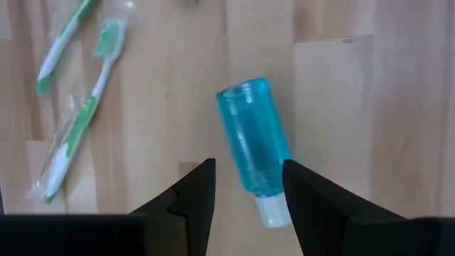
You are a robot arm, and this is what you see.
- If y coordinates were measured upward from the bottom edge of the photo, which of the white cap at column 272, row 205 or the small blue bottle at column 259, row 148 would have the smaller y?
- The white cap
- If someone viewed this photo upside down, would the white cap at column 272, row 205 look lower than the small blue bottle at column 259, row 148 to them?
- No
